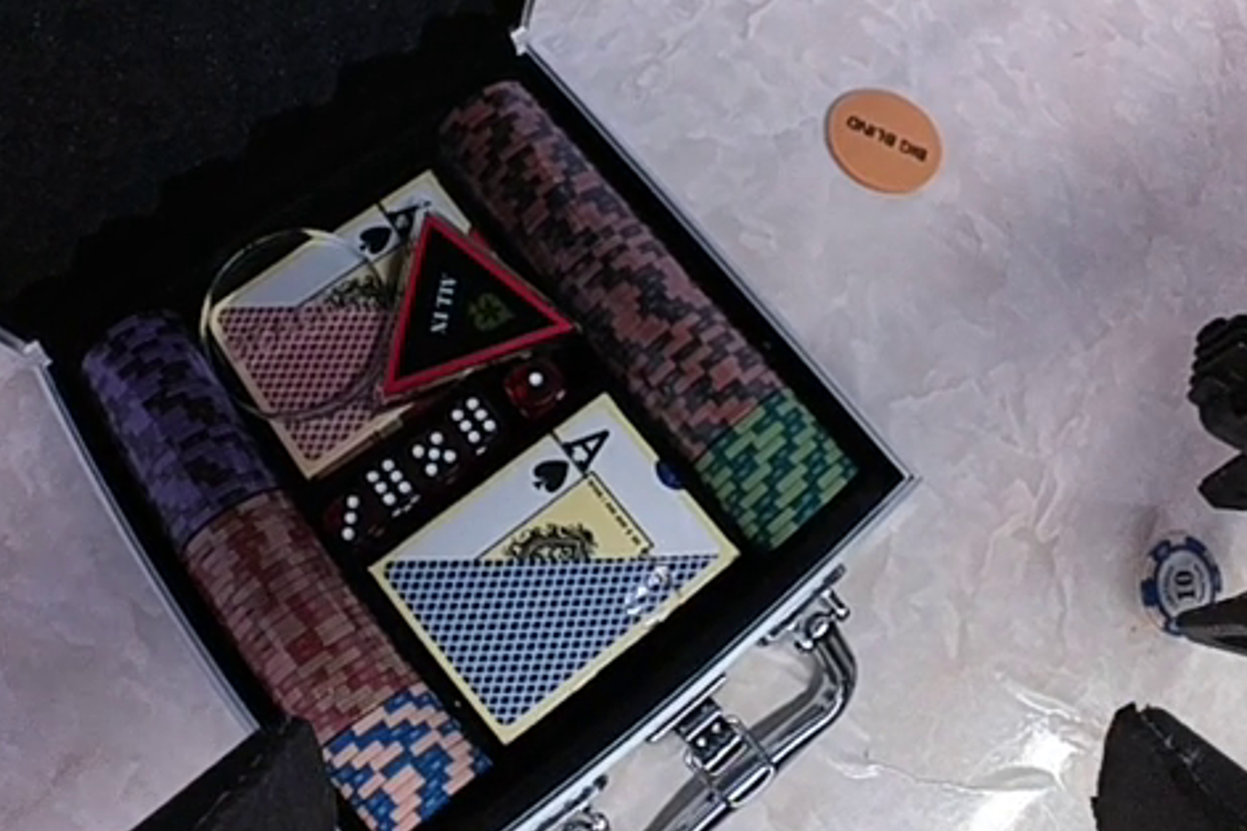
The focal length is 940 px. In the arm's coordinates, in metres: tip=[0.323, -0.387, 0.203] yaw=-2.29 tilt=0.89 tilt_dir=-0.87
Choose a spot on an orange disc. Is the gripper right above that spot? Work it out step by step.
Orange disc: at (882, 138)
Where the gripper would land: (604, 742)
Gap right in the picture ≈ 0.111 m
Gap up in the picture ≈ 0.225 m
Picture right, in the arm's axes = (cos(yaw), sin(yaw)) = (cos(-2.29), sin(-2.29)) = (-0.659, -0.752)
Picture up, in the arm's axes = (-sin(yaw), cos(yaw)) = (0.752, -0.659)
Move = gap right * picture right + gap up * picture up = 0.111 * (-0.659, -0.752) + 0.225 * (0.752, -0.659) = (0.096, -0.232) m
Goal = tip + move = (0.323, -0.387) + (0.096, -0.232) = (0.419, -0.619) m
Length of the move = sqrt(0.096^2 + (-0.232)^2) = 0.251 m
Lined up (within 0.02 m)? 0.251 >= 0.02, so no
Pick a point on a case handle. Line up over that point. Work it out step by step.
Case handle: at (710, 768)
Where the gripper would land: (604, 742)
Gap right in the picture ≈ 0.031 m
Gap up in the picture ≈ -0.008 m
Picture right, in the arm's axes = (cos(yaw), sin(yaw)) = (cos(-2.29), sin(-2.29)) = (-0.659, -0.752)
Picture up, in the arm's axes = (-sin(yaw), cos(yaw)) = (0.752, -0.659)
Move = gap right * picture right + gap up * picture up = 0.031 * (-0.659, -0.752) + (-0.008) * (0.752, -0.659) = (-0.026, -0.018) m
Goal = tip + move = (0.323, -0.387) + (-0.026, -0.018) = (0.297, -0.405) m
Length of the move = sqrt((-0.026)^2 + (-0.018)^2) = 0.032 m
Already lined up (within 0.02 m)? 0.032 >= 0.02, so no
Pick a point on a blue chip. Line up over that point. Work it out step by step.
Blue chip: at (1182, 575)
Where the gripper would land: (604, 742)
Gap right in the picture ≈ 0.223 m
Gap up in the picture ≈ 0.045 m
Picture right, in the arm's axes = (cos(yaw), sin(yaw)) = (cos(-2.29), sin(-2.29)) = (-0.659, -0.752)
Picture up, in the arm's axes = (-sin(yaw), cos(yaw)) = (0.752, -0.659)
Move = gap right * picture right + gap up * picture up = 0.223 * (-0.659, -0.752) + 0.045 * (0.752, -0.659) = (-0.113, -0.197) m
Goal = tip + move = (0.323, -0.387) + (-0.113, -0.197) = (0.210, -0.584) m
Length of the move = sqrt((-0.113)^2 + (-0.197)^2) = 0.227 m
Already lined up (within 0.02 m)? 0.227 >= 0.02, so no
